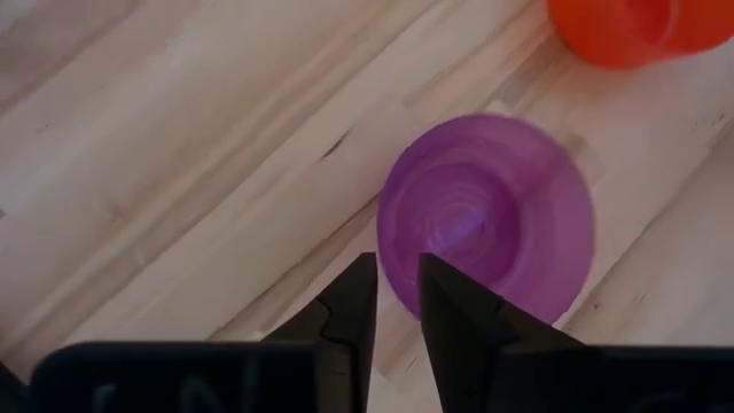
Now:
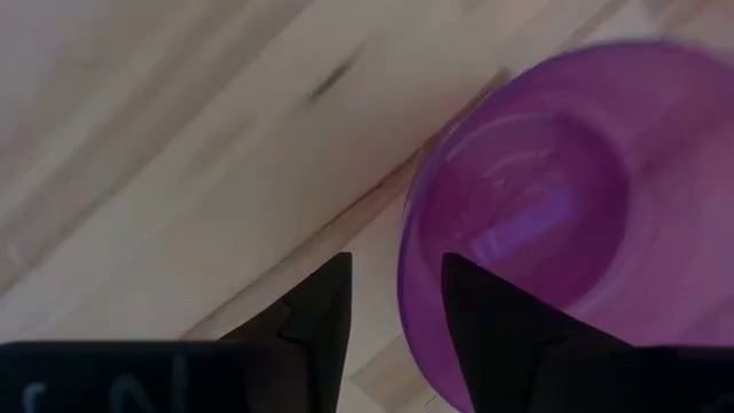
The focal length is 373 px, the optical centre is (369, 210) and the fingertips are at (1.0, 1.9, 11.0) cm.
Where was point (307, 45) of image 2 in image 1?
[321, 128]
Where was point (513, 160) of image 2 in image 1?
[446, 189]
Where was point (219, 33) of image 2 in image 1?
[275, 122]
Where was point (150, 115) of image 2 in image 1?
[233, 168]
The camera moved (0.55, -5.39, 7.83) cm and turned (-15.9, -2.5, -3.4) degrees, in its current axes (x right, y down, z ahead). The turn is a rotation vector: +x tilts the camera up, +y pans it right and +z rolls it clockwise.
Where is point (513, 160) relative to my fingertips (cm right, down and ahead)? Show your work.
Match in image 1: (446, 189)
Lens distortion: small
With the camera's turn undone = (446, 189) rotated by (15.9, 2.5, 3.4) degrees = (472, 85)
Parallax in y = 85 - 160 = -75 px
Pixels from centre = 85 - 210 = -125 px
Depth = (focal length * move down - pixels from centre * move ahead) / parallax = (373 * (-5.39) - (-125) * 7.83) / (-75) = (-2010.47 - (-978.75)) / (-75) = -1031.72 / (-75) = 13.8 cm
Right of the camera = (x - centre x) * depth / focal length = (513 - 369) * 13.8 / 373 = 5.3 cm
Down from the camera = (y - centre y) * depth / focal length = (160 - 210) * 13.8 / 373 = -1.8 cm
From the fingertips = (right, down, depth) - fingertips = (5.3, -1.8, 13.8) - (1.0, 1.9, 11.0) = (4.3, -3.7, 2.8) cm
Would closing now pinch that exact spot? no
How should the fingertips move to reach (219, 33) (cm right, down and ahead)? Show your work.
Match in image 1: (275, 122)
Lens distortion: small
With the camera's turn undone = (275, 122) rotated by (15.9, 2.5, 3.4) degrees = (292, -2)
Parallax in x = 292 - 219 = 73 px
Pixels from centre = 292 - 369 = -77 px
Depth = (focal length * move right - pixels from centre * move ahead) / parallax = (373 * 0.55 - (-77) * 7.83) / 73 = (205.15 - (-602.91)) / 73 = 808.06 / 73 = 11.1 cm
Right of the camera = (x - centre x) * depth / focal length = (219 - 369) * 11.1 / 373 = -4.5 cm
Down from the camera = (y - centre y) * depth / focal length = (33 - 210) * 11.1 / 373 = -5.3 cm
From the fingertips = (right, down, depth) - fingertips = (-4.5, -5.3, 11.1) - (1.0, 1.9, 11.0) = (-5.5, -7.2, 0.1) cm
Would closing now pinch that exact spot? no
